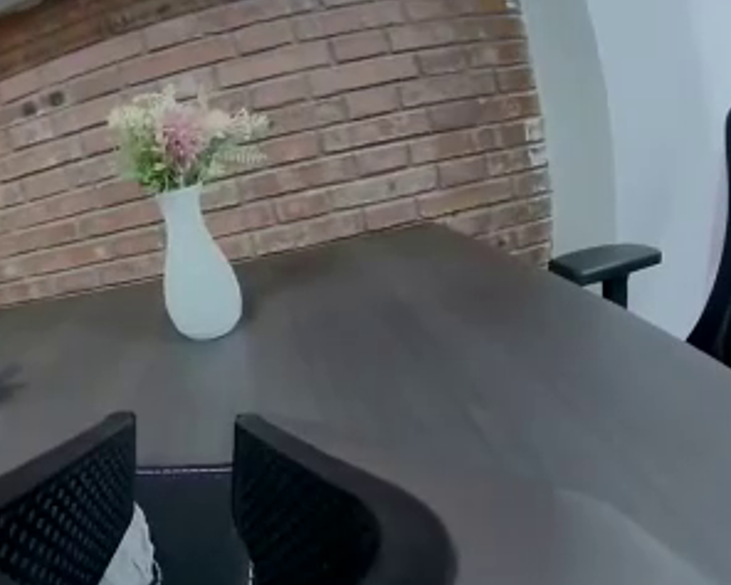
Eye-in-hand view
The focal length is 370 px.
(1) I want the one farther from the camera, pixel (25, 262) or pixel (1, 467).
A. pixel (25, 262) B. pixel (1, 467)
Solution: A. pixel (25, 262)
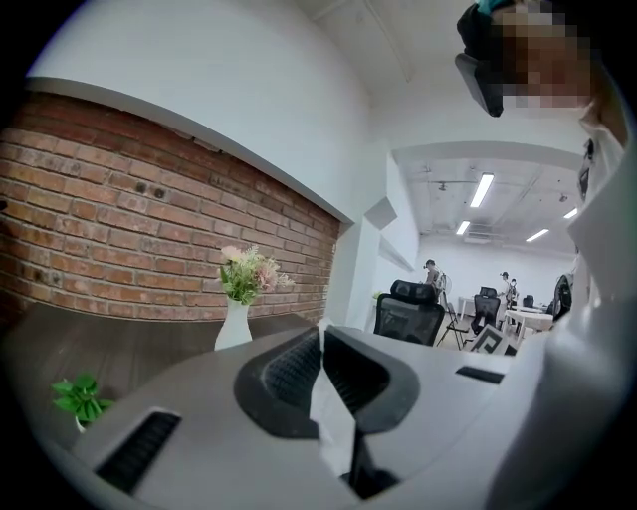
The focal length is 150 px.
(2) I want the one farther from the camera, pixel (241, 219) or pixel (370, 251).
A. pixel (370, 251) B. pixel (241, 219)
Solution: A. pixel (370, 251)
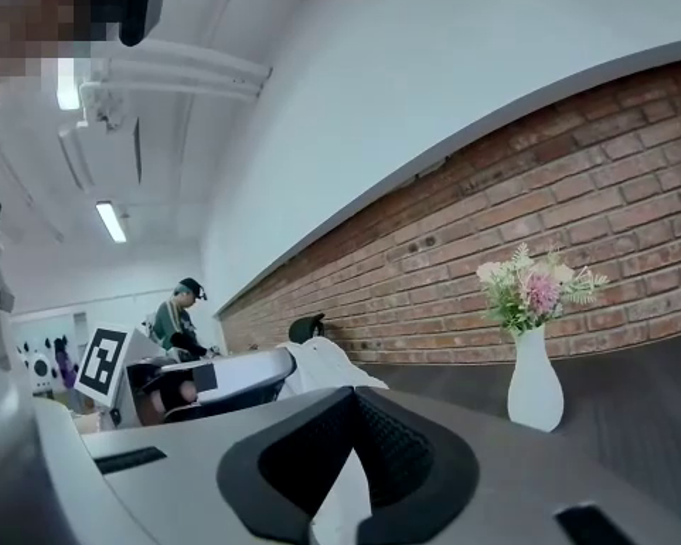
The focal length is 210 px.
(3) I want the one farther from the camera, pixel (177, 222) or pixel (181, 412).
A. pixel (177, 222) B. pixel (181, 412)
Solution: A. pixel (177, 222)
